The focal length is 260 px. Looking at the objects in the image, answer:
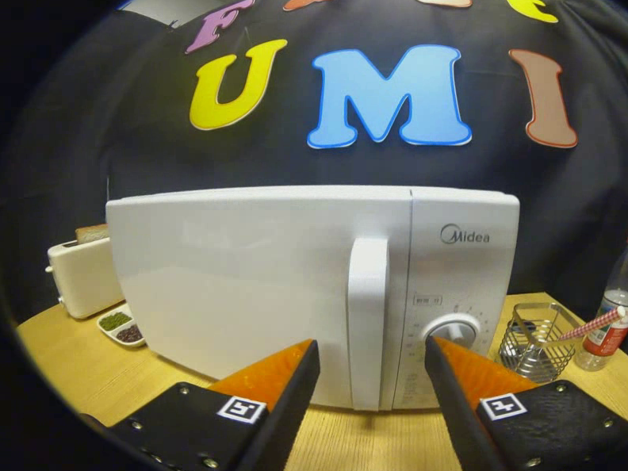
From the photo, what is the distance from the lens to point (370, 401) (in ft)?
0.54

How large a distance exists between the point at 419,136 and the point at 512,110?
222 millimetres

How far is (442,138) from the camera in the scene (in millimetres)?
422

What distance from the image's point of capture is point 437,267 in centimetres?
14.7

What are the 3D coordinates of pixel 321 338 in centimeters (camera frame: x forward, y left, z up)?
(17.2, -0.2, -8.3)

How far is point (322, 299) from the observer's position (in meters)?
0.16

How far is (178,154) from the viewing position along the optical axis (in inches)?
25.56

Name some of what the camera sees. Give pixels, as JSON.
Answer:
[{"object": "wooden table", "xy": [366, 451]}, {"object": "wire basket", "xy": [534, 344]}, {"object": "clear plastic bottle", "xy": [614, 299]}, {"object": "cream toaster", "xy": [84, 275]}, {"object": "small white dish", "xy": [121, 323]}, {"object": "red-and-white checked straw", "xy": [592, 325]}]

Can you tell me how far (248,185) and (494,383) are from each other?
605 millimetres

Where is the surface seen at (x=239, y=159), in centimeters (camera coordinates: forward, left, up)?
(58.9, 18.9, 20.6)

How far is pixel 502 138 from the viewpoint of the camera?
14.87 inches

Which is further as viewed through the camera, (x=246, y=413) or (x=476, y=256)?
(x=476, y=256)

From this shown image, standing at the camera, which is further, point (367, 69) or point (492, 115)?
point (367, 69)

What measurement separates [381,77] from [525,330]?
22.57 inches

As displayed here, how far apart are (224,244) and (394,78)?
20.21 inches

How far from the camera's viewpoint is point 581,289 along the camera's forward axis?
352 millimetres

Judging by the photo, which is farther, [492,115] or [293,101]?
[293,101]

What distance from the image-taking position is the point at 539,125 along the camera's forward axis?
13.22 inches
